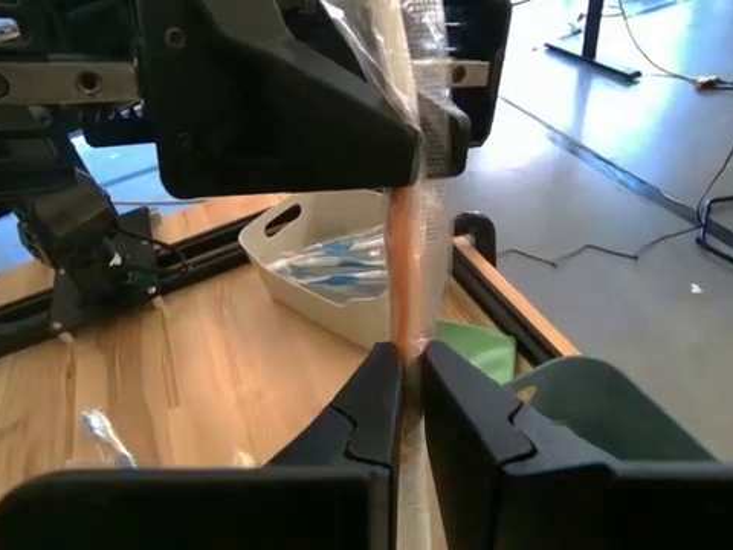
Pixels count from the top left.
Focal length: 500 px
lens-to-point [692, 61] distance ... 268 cm
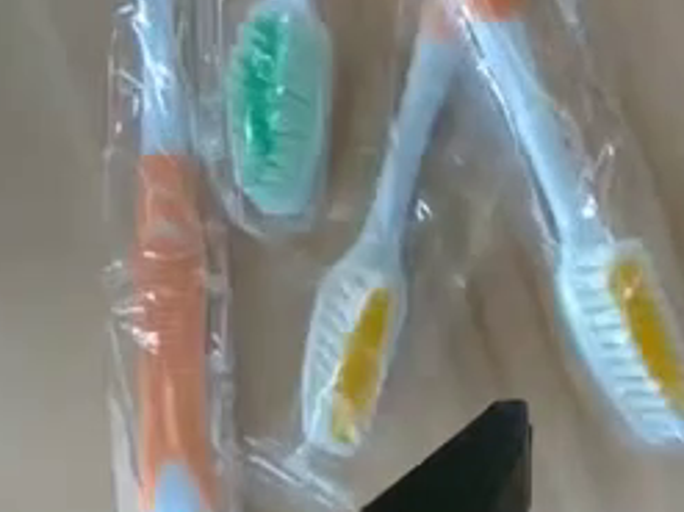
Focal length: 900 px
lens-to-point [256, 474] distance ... 16 cm
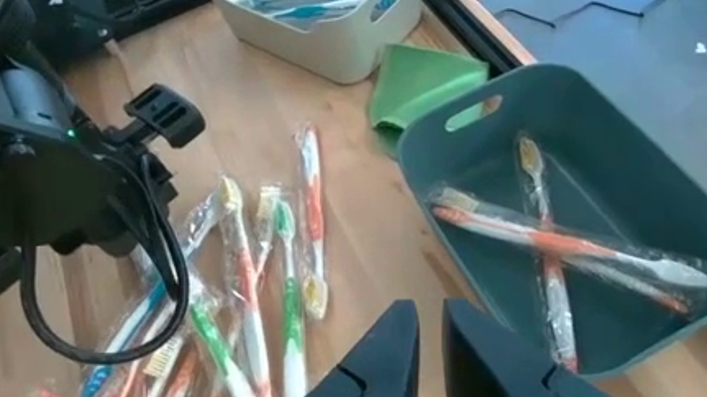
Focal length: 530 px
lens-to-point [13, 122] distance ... 23 cm
